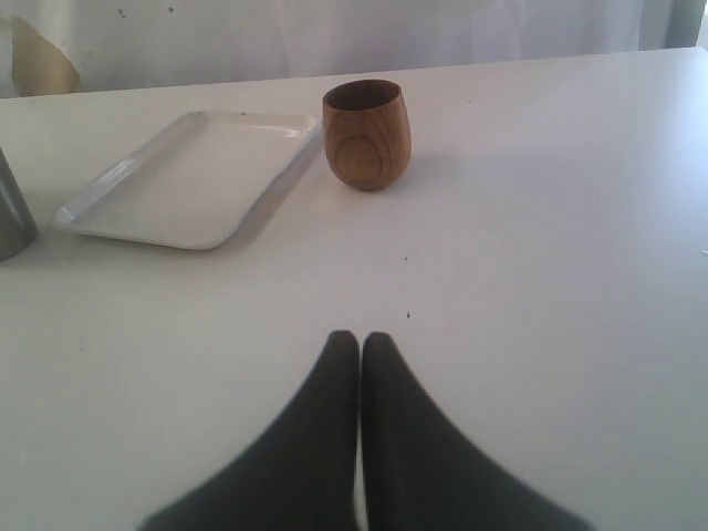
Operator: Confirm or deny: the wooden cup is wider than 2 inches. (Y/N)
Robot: Y
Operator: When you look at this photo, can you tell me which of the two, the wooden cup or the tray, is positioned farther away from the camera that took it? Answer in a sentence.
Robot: The tray sits farther back.
